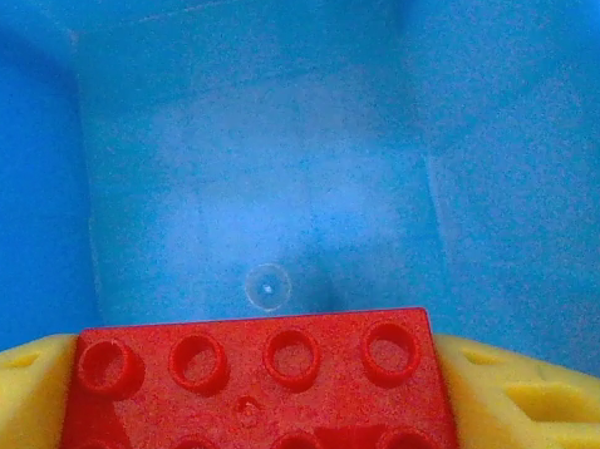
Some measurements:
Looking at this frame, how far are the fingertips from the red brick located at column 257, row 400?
17 mm
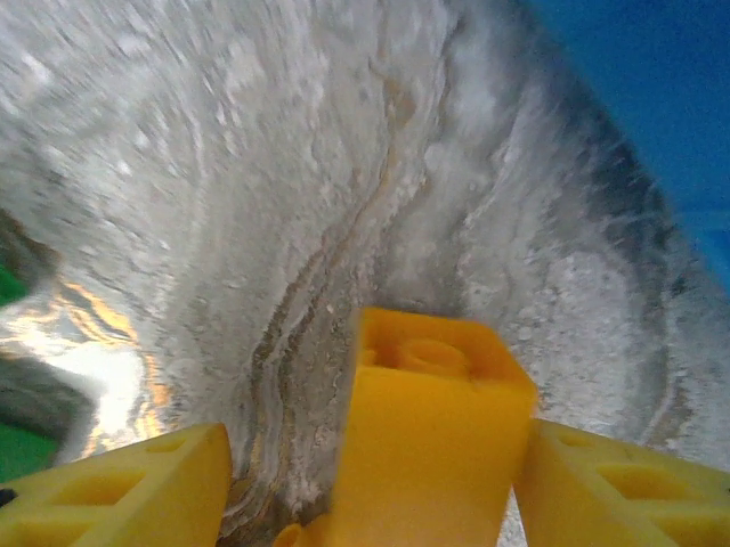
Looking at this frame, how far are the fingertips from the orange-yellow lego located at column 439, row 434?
19 mm
